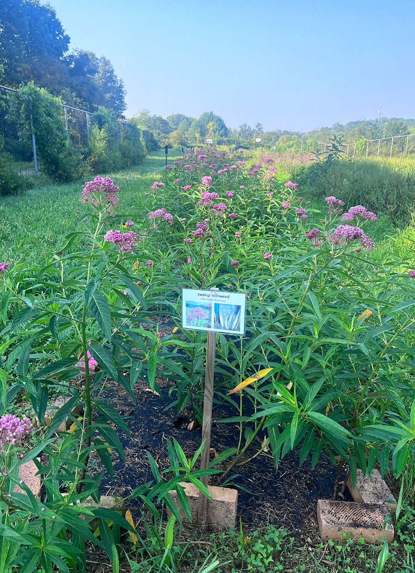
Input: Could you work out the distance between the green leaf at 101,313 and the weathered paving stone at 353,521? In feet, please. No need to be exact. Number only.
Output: 3
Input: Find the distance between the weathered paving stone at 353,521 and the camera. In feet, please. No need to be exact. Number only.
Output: 5
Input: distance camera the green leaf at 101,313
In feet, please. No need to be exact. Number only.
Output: 4
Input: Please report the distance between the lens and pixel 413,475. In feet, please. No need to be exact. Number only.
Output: 5
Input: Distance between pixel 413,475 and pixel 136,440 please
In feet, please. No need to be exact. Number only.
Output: 3
